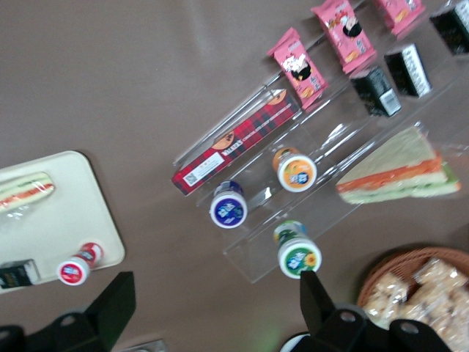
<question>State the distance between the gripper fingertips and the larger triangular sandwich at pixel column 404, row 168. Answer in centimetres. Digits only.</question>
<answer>30.4</answer>
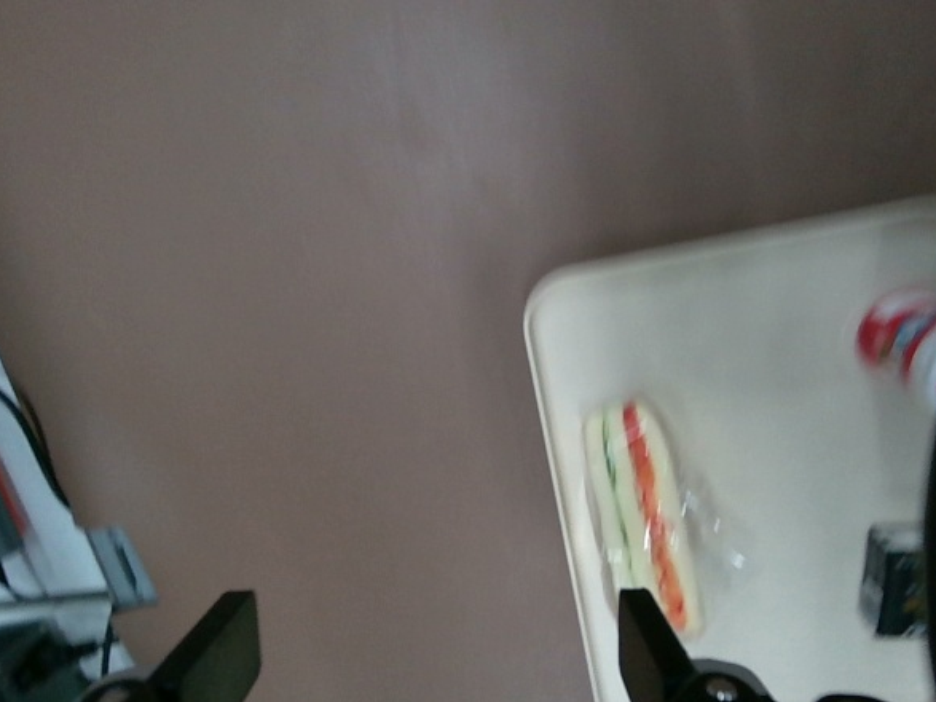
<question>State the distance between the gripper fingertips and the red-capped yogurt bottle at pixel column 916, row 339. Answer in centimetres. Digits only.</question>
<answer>30.0</answer>
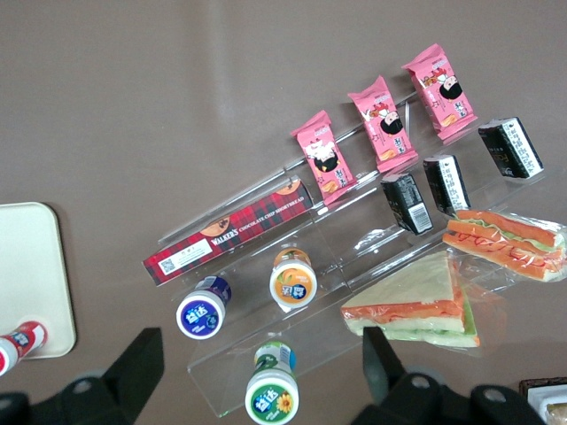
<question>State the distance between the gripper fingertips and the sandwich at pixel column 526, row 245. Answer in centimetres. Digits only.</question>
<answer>28.9</answer>
